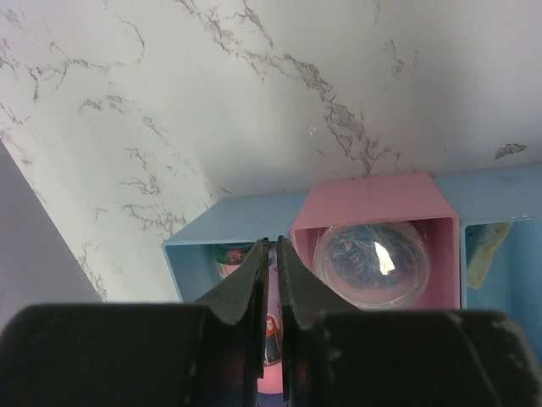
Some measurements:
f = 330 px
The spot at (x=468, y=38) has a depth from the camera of 17.7 centimeters.
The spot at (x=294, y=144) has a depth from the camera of 21.8 centimeters.
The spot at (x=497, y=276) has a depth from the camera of 21.8 centimeters.
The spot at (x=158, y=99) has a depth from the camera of 22.8 centimeters.
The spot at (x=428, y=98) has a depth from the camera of 19.1 centimeters.
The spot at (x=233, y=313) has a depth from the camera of 7.2 centimeters.
